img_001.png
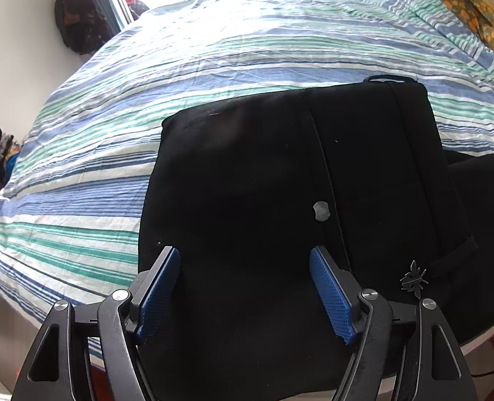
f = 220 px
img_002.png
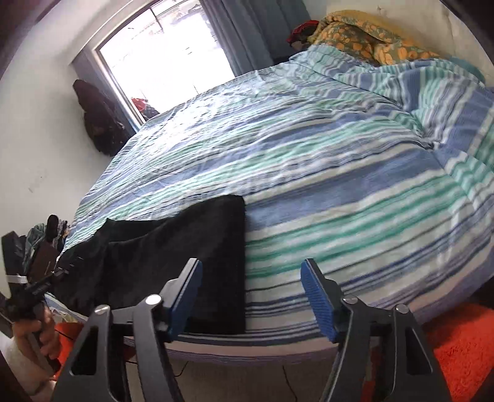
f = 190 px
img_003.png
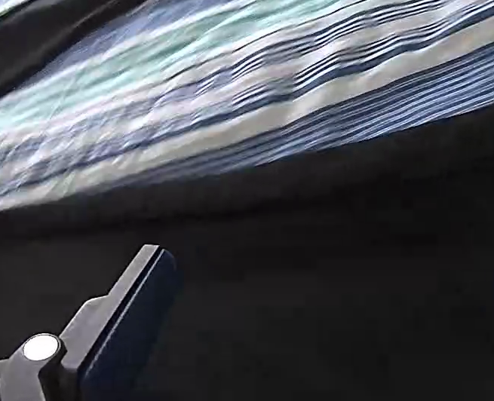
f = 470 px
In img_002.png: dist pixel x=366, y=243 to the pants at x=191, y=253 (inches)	7.3
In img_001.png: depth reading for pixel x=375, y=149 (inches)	4.8
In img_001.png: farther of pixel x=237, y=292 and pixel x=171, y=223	pixel x=171, y=223
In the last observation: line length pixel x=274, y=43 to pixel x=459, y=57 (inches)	3.9
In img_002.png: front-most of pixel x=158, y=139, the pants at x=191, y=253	pants at x=191, y=253
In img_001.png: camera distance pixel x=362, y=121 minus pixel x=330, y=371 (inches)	1.7
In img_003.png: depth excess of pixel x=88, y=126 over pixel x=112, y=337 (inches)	7.2
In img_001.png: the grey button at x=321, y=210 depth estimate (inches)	4.8
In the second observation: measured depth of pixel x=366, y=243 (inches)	6.0
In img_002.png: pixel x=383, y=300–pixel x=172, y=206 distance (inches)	13.6
